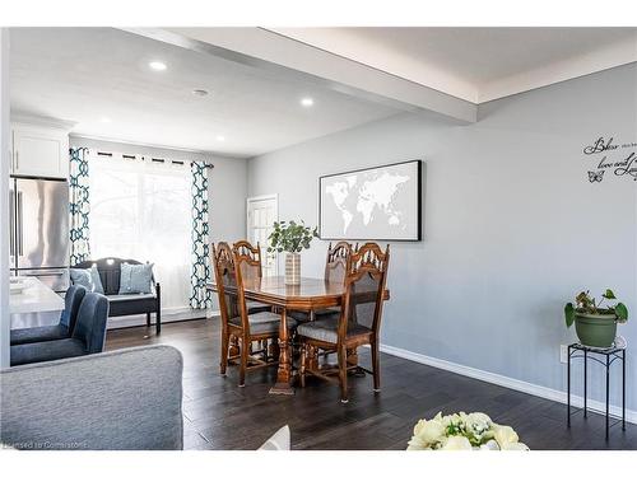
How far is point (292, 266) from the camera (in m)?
3.938
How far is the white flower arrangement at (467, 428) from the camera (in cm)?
86.8
